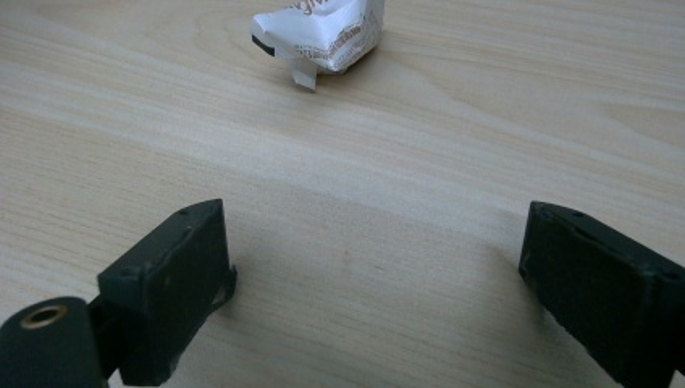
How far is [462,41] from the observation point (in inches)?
5.77

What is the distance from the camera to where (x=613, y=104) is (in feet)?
0.43

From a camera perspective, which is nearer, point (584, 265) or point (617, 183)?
point (584, 265)

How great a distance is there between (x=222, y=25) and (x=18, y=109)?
0.274ft

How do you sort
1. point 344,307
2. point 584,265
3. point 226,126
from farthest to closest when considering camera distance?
point 226,126
point 344,307
point 584,265

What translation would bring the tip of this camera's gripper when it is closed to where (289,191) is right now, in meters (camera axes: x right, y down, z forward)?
(-0.026, -0.007, 0.002)

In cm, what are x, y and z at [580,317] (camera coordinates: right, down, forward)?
(4.8, 2.5, 7.0)

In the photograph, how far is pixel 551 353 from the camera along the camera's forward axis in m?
0.09

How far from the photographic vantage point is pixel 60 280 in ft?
0.33

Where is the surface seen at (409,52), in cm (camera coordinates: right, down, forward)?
(2.8, -5.8, 14.4)

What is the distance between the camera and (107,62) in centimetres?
14.2

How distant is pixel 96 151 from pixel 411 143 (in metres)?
0.11

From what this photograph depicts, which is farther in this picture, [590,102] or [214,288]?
[590,102]

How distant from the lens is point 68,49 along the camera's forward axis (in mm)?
146

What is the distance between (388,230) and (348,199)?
0.02 metres

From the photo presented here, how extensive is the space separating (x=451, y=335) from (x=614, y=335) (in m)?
0.04

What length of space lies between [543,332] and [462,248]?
30 millimetres

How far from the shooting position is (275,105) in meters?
0.13

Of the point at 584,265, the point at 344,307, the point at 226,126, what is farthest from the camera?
the point at 226,126

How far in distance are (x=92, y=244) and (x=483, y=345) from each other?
4.61 inches

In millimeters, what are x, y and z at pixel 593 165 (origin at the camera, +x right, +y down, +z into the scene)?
(85, -9, 118)

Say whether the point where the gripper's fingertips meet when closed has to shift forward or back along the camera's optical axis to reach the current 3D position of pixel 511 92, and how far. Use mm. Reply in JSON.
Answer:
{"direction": "forward", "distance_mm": 21}

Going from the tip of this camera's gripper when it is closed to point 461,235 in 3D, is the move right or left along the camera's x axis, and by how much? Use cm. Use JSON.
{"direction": "right", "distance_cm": 2.8}

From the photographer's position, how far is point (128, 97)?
0.437ft

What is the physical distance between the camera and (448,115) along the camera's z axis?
12.8cm

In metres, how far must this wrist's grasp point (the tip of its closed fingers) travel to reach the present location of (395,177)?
0.01

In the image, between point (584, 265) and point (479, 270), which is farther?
point (479, 270)
